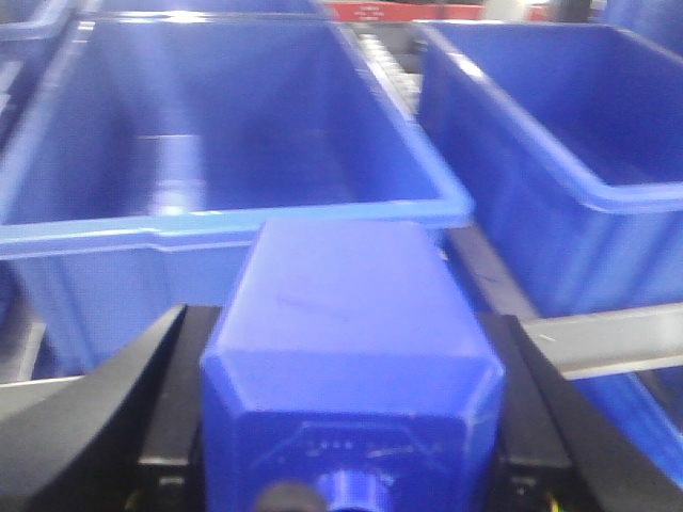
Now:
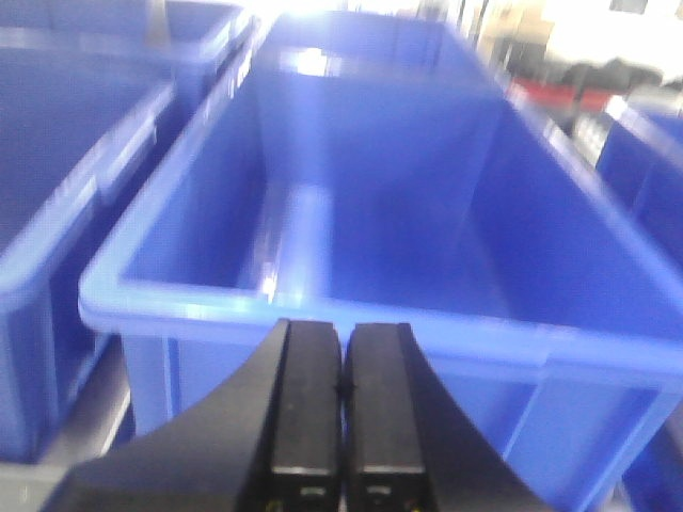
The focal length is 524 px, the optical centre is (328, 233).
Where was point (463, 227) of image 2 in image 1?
[318, 144]
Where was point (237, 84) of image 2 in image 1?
[80, 42]
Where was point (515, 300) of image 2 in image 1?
[358, 196]
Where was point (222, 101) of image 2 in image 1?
[68, 61]
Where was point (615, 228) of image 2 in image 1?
[404, 125]
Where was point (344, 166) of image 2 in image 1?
[203, 105]
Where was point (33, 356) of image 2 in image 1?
out of view
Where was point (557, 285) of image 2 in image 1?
[379, 177]
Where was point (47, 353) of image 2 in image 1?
out of view
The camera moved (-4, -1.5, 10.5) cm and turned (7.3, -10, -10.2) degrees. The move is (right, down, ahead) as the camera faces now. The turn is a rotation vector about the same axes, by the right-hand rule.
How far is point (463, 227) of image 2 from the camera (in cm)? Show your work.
Match in image 1: (318, 144)
Lens distortion: small
Without the rotation = (318, 144) rotated by (-7.3, 10, 10.2) degrees = (419, 218)
Disparity in x = 419 − 463 = -44 px
Pixels from centre = 419 − 328 = 91 px
Depth = (focal length × move right − pixels from centre × move ahead) / disparity = (524 × (-4) − 91 × 10.5) / (-44) = (-2096 − 955.5) / (-44) = -3051.5 / (-44) = 69.4 cm
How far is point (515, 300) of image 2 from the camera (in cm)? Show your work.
Match in image 1: (358, 196)
Lens distortion: small
Without the rotation = (358, 196) rotated by (-7.3, 10, 10.2) degrees = (452, 277)
Disparity in x = 452 − 515 = -63 px
Pixels from centre = 452 − 328 = 124 px
Depth = (focal length × move right − pixels from centre × move ahead) / disparity = (524 × (-4) − 124 × 10.5) / (-63) = (-2096 − 1302) / (-63) = -3398 / (-63) = 53.9 cm
